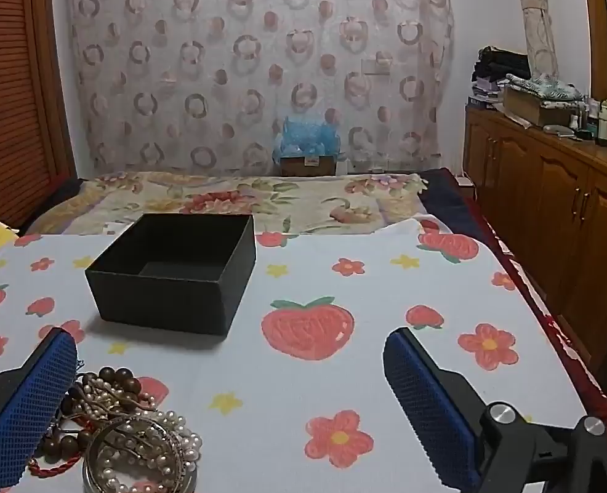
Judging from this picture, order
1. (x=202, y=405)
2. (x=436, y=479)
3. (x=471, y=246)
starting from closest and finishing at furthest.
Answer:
1. (x=436, y=479)
2. (x=202, y=405)
3. (x=471, y=246)

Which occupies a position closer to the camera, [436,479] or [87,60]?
[436,479]

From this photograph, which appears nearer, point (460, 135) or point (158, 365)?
point (158, 365)

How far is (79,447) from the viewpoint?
19.4cm

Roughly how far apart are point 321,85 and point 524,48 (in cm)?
133.0

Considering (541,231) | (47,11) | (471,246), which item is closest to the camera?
(471,246)

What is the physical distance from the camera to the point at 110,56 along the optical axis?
184.4 centimetres

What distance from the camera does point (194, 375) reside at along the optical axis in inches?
10.60

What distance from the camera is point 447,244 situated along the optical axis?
0.44m

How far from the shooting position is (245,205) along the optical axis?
1.30 m

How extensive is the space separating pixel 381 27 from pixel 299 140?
2.702 feet

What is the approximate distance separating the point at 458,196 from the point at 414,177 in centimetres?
25.5

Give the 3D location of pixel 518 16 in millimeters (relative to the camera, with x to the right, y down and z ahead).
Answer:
(1400, -1334, 1726)

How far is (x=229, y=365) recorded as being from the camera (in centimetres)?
28.0

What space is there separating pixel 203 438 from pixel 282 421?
0.05m

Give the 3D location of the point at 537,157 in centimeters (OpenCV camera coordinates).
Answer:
(104.1, -35.8, 139.8)

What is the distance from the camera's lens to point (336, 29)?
186.2 cm

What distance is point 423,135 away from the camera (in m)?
2.10

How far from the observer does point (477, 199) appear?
2.08 metres

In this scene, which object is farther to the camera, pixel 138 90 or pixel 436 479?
pixel 138 90

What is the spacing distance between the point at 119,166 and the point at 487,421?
2489 mm

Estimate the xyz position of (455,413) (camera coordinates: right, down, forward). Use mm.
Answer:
(35, 36, 73)

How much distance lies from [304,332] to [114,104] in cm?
223.2
